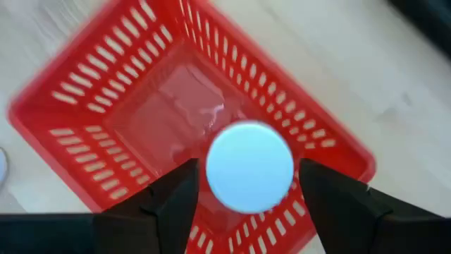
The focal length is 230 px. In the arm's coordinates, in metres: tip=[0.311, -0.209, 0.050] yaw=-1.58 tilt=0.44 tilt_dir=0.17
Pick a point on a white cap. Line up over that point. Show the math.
White cap: at (249, 157)
Spot straight below the gripper: (248, 166)
Offset right in the image ≈ 0.000 m
Offset up in the image ≈ 0.006 m
Image right, in the arm's axes = (cos(yaw), sin(yaw)) = (cos(-1.58), sin(-1.58)) = (-0.009, -1.000)
Image up, in the arm's axes = (-sin(yaw), cos(yaw)) = (1.000, -0.009)
Move = offset right * image right + offset up * image up = 0.000 * (-0.009, -1.000) + 0.006 * (1.000, -0.009) = (0.006, 0.000) m
Target = tip + move = (0.311, -0.209) + (0.006, 0.000) = (0.317, -0.209) m
Distance to move = sqrt(0.006^2 + 0.000^2) = 0.006 m
Lined up before the move (within 0.02 m)? 0.006 < 0.02, so yes
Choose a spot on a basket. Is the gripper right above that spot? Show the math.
Basket: at (162, 75)
Spot straight below the gripper: (248, 166)
Offset right in the image ≈ -0.062 m
Offset up in the image ≈ 0.060 m
Image right, in the arm's axes = (cos(yaw), sin(yaw)) = (cos(-1.58), sin(-1.58)) = (-0.009, -1.000)
Image up, in the arm's axes = (-sin(yaw), cos(yaw)) = (1.000, -0.009)
Move = offset right * image right + offset up * image up = -0.062 * (-0.009, -1.000) + 0.060 * (1.000, -0.009) = (0.061, 0.061) m
Target = tip + move = (0.311, -0.209) + (0.061, 0.061) = (0.372, -0.148) m
Distance to move = sqrt(0.061^2 + 0.061^2) = 0.086 m
Lined up (within 0.02 m)? 0.086 >= 0.02, so no
